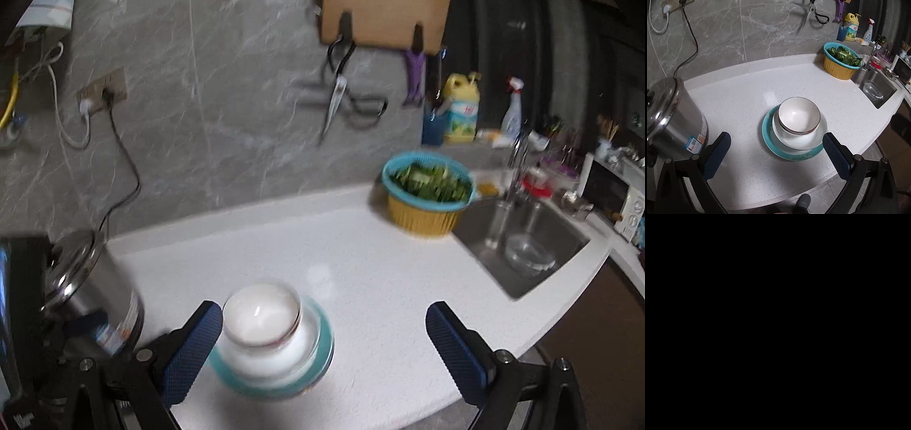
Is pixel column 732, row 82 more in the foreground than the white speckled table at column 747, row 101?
No.

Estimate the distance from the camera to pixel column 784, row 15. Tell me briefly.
About 0.404 m.

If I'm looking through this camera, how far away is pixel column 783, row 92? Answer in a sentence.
The depth is 0.480 m.

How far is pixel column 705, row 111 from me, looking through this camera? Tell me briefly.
Estimated at 0.400 m.

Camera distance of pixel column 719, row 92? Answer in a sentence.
Pixel column 719, row 92 sits about 0.474 m away.

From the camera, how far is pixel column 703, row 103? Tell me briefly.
0.427 m, roughly.

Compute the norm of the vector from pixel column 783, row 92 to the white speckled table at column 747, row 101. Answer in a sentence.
I'd say 0.155 m.

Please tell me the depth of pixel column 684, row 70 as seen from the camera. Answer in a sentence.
That's 0.406 m.

